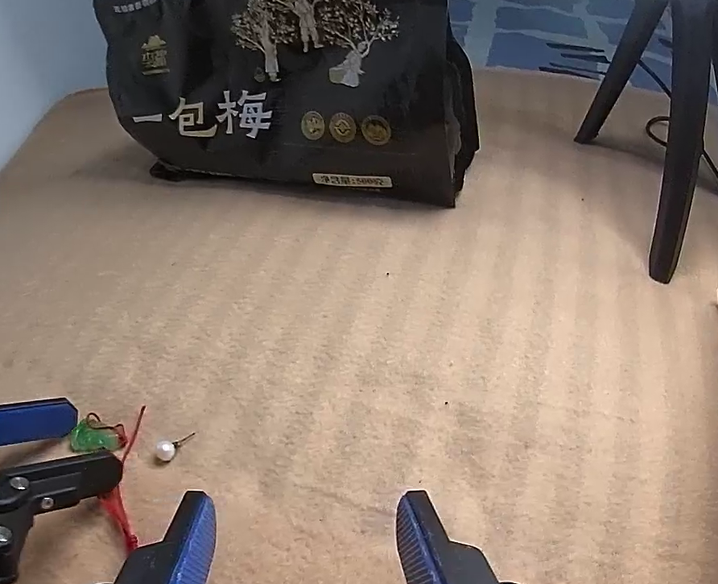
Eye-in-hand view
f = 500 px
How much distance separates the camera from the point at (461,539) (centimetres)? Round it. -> 15 cm.
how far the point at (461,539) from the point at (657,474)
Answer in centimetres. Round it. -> 8 cm.
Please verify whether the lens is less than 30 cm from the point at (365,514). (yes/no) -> Yes.
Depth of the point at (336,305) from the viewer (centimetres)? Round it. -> 23 cm.
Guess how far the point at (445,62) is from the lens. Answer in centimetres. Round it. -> 22 cm.
